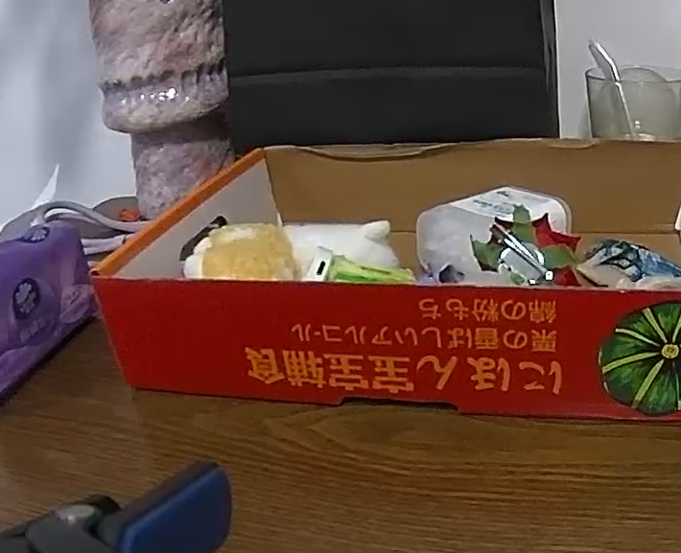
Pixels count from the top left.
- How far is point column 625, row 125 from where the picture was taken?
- Depth: 50.6 cm.
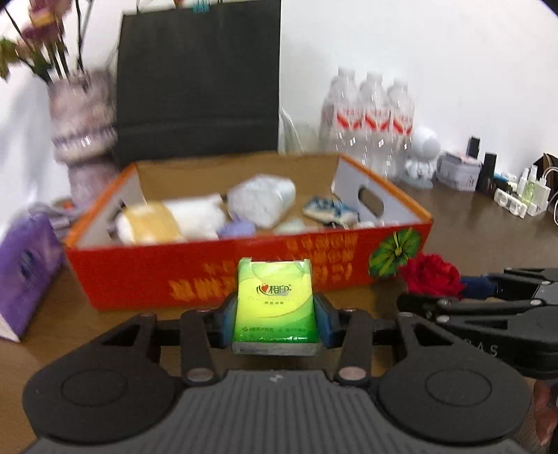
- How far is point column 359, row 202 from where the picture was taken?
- Depth: 35.0 cm.
